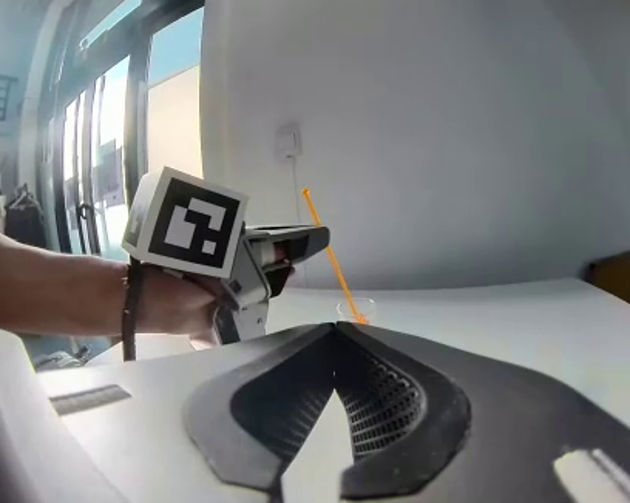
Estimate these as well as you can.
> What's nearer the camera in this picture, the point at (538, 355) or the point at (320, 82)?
point at (538, 355)
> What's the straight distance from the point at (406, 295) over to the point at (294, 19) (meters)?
1.028
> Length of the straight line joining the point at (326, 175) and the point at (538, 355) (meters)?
0.706
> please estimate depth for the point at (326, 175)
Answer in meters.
0.729
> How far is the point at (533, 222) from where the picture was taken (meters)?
0.563
